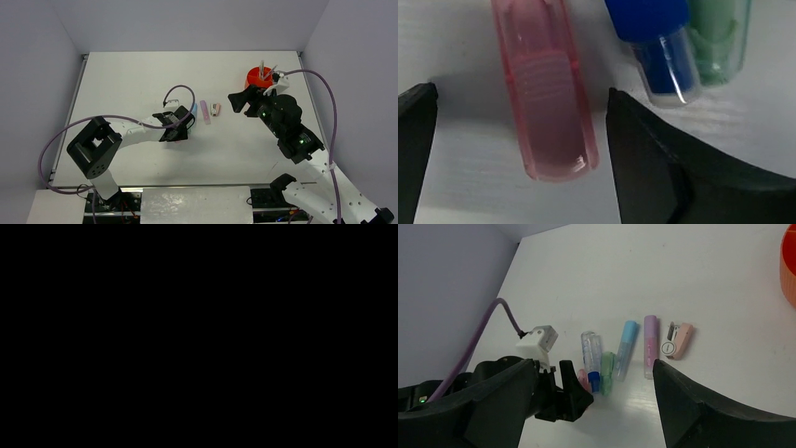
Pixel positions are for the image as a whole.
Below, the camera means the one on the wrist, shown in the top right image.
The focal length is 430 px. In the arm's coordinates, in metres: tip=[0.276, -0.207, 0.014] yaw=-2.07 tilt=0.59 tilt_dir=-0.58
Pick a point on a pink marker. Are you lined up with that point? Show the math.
Pink marker: pixel (545, 78)
Where the gripper would land: (518, 97)
Error right in the image ≈ 0.009 m
Error up in the image ≈ 0.011 m
Image right, in the arm's axes = (cos(yaw), sin(yaw)) = (cos(-2.07), sin(-2.07)) = (-0.479, -0.878)
Image up, in the arm's axes = (-sin(yaw), cos(yaw)) = (0.878, -0.479)
Move = error right · image right + error up · image up = 0.009 · (-0.479, -0.878) + 0.011 · (0.878, -0.479) = (0.005, -0.013) m
Goal = tip + move = (0.276, -0.207) + (0.005, -0.013) = (0.281, -0.220) m
Length of the move = √(0.005² + (-0.013)²) = 0.014 m
Lined up (within 0.02 m)? 0.014 < 0.02, so yes
